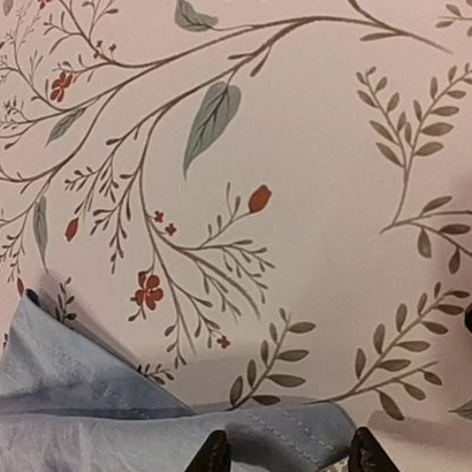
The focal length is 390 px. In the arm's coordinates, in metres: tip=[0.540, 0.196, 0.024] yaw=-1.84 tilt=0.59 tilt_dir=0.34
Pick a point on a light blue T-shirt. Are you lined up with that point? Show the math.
Light blue T-shirt: at (66, 436)
Where the gripper would land: (305, 426)
Gap right in the image ≈ -0.091 m
Gap up in the image ≈ -0.019 m
Image right, in the arm's axes = (cos(yaw), sin(yaw)) = (cos(-1.84), sin(-1.84)) = (-0.266, -0.964)
Image up, in the arm's axes = (-sin(yaw), cos(yaw)) = (0.964, -0.266)
Move = gap right * image right + gap up * image up = -0.091 * (-0.266, -0.964) + (-0.019) * (0.964, -0.266) = (0.006, 0.093) m
New position = tip + move = (0.540, 0.196) + (0.006, 0.093) = (0.546, 0.289) m
Length of the move = sqrt(0.006^2 + 0.093^2) = 0.093 m
Lined up (within 0.02 m)? 0.093 >= 0.02, so no
